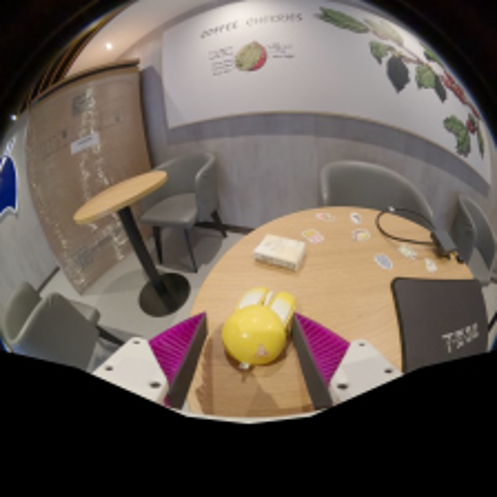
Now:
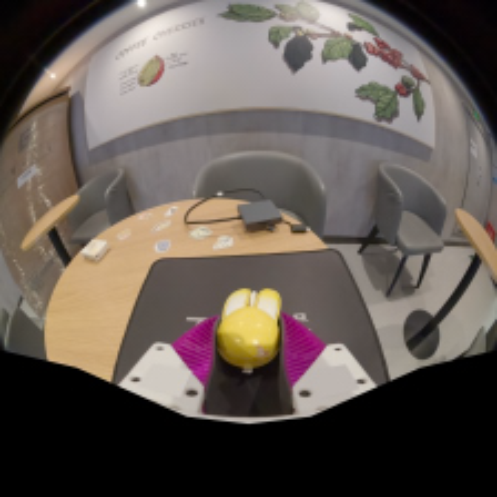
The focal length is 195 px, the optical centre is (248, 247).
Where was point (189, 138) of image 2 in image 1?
[295, 135]
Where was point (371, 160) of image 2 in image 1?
[452, 190]
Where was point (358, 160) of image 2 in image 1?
[443, 188]
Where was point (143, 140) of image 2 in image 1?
[240, 128]
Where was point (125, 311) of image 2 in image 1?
[391, 343]
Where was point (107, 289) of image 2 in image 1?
[347, 315]
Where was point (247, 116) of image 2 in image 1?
[356, 125]
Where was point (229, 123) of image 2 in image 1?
[339, 128]
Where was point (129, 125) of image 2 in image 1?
[224, 109]
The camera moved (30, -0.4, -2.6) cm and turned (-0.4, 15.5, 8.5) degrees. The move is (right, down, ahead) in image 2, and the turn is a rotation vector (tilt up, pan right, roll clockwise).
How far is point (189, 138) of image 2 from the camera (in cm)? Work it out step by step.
Match in image 1: (295, 135)
Lens distortion: too large to triangulate
Depth ≈ 113.7 cm
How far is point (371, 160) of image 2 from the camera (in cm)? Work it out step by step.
Match in image 1: (452, 190)
Lens distortion: too large to triangulate
Depth ≈ 107.4 cm
